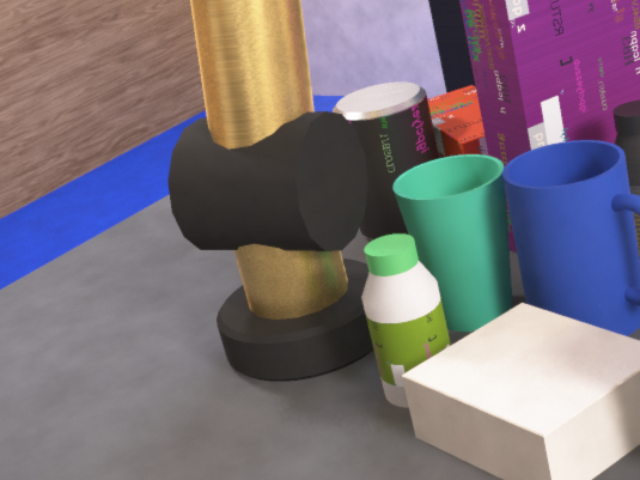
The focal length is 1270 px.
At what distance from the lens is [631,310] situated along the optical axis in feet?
2.546

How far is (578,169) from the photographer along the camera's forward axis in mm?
805

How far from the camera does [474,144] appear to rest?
948mm

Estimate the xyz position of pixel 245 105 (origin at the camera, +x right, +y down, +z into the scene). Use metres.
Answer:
(-0.046, -0.083, 0.786)

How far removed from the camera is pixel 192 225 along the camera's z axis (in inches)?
32.30

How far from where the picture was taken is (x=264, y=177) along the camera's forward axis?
0.778 meters

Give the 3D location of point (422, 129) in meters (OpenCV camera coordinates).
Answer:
(0.078, -0.084, 0.963)

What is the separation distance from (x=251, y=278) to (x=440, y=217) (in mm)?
133

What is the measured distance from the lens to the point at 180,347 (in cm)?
91.0

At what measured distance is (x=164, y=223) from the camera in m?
1.152

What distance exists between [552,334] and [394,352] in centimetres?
9.5

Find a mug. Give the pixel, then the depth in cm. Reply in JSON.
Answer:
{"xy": [584, 235], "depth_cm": 74.8}

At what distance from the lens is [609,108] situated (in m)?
0.874

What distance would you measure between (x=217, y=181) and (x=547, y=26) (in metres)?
0.241

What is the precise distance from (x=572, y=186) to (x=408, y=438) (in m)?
0.175
